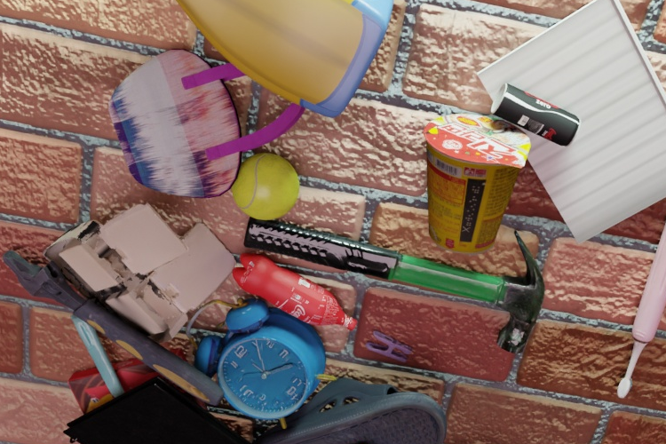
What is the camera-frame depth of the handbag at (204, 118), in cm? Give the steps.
Edge pixels: (138, 67), (274, 139)
Actual size parallel to the image plane ≈ 14.2 cm
Size in pixels = sqrt((274 - 138)^2 + (139 - 67)^2) = 154 px
Focal length ≈ 810 px
Depth = focal length * actual size / size in pixels = 810 * 14.2 / 154 = 74.7 cm
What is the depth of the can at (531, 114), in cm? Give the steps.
Edge pixels: (501, 99), (576, 133)
Actual size parallel to the image plane ≈ 7.8 cm
Size in pixels = sqrt((576 - 501)^2 + (133 - 99)^2) = 82 px
Depth = focal length * actual size / size in pixels = 810 * 7.8 / 82 = 77.0 cm
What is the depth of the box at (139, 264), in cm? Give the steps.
Edge pixels: (69, 230), (178, 330)
Actual size parallel to the image plane ≈ 15.1 cm
Size in pixels = sqrt((178 - 69)^2 + (330 - 230)^2) = 148 px
Depth = focal length * actual size / size in pixels = 810 * 15.1 / 148 = 82.6 cm
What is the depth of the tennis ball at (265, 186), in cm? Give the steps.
Edge pixels: (232, 186), (300, 186)
Actual size parallel to the image plane ≈ 6.6 cm
Size in pixels = 300 - 232 = 68 px
Depth = focal length * actual size / size in pixels = 810 * 6.6 / 68 = 78.6 cm
